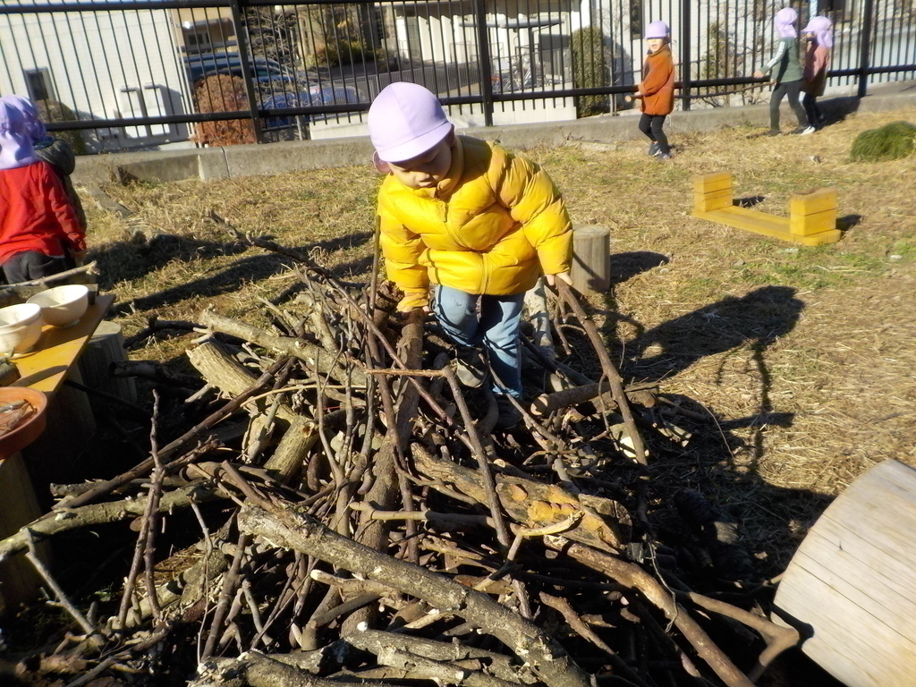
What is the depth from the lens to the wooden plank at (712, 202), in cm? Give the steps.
Opposite edges: (694, 205), (732, 196)
Real size across the view ~ 35.1 cm
Size in pixels = sqrt((732 - 694)**2 + (205 - 196)**2) = 39 px
Focal length ~ 800 px
Distance = focal length * real size / size in pixels = 800 * 35.1 / 39 = 720.0 cm
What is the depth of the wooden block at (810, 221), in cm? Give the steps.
Opposite edges: (789, 226), (836, 220)
Real size across the view ~ 36.4 cm
Size in pixels = sqrt((836 - 789)**2 + (226 - 220)**2) = 47 px
Distance = focal length * real size / size in pixels = 800 * 36.4 / 47 = 619.6 cm
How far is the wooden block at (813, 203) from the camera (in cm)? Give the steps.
Opposite edges: (790, 206), (836, 196)
Real size across the view ~ 36.8 cm
Size in pixels = sqrt((836 - 790)**2 + (206 - 196)**2) = 47 px
Distance = focal length * real size / size in pixels = 800 * 36.8 / 47 = 626.4 cm
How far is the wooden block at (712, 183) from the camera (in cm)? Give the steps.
Opposite edges: (693, 184), (731, 179)
Real size across the view ~ 34.1 cm
Size in pixels = sqrt((731 - 693)**2 + (184 - 179)**2) = 38 px
Distance = focal length * real size / size in pixels = 800 * 34.1 / 38 = 717.9 cm
